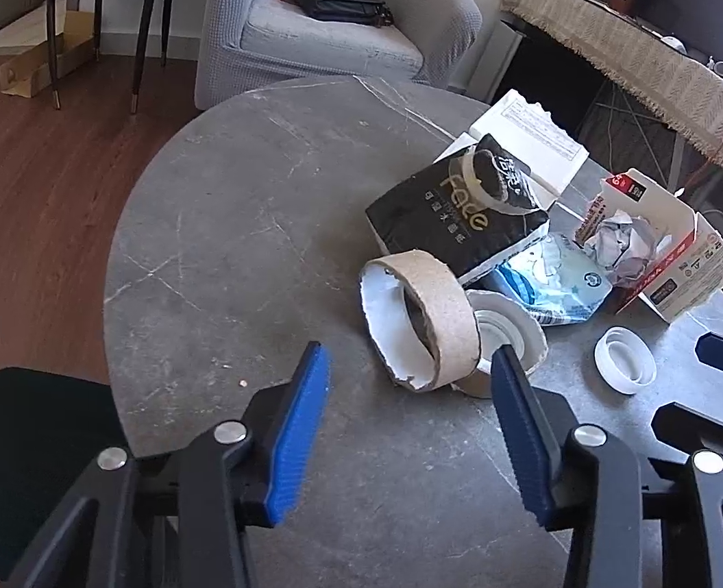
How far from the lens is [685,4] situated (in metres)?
0.901

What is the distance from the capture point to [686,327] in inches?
9.80

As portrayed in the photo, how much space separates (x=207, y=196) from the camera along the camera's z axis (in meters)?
0.206

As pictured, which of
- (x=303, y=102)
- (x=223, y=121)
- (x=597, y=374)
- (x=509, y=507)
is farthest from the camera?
(x=303, y=102)

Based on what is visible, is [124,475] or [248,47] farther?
[248,47]

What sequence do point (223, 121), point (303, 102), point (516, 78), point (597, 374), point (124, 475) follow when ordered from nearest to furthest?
point (124, 475), point (597, 374), point (223, 121), point (303, 102), point (516, 78)

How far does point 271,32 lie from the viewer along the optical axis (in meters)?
0.850

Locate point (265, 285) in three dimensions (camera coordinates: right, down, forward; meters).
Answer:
(-0.042, -0.003, 0.182)

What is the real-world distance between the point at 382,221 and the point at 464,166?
0.046m

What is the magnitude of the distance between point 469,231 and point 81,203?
981 millimetres

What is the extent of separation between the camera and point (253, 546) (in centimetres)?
11.3

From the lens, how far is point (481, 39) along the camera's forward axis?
1.447m

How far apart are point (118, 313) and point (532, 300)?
0.623 feet

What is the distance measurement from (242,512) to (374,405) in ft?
0.309

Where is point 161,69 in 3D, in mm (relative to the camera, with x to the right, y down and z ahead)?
(-785, -810, 1297)

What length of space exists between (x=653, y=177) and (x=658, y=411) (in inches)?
59.45

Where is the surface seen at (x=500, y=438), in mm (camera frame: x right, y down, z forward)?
(56, 61, 162)

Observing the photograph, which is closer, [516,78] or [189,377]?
[189,377]

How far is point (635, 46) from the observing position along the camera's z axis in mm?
815

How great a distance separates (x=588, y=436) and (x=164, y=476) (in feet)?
0.285

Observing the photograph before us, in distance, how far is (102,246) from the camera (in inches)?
30.53

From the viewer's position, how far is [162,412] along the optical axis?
0.133 m
